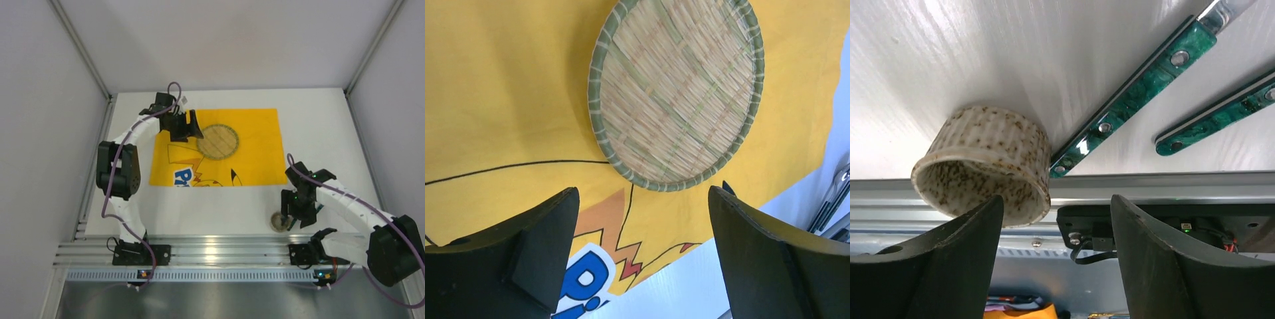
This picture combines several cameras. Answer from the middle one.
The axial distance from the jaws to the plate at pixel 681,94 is 0.109 m.
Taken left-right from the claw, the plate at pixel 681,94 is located 0.033 m to the right.
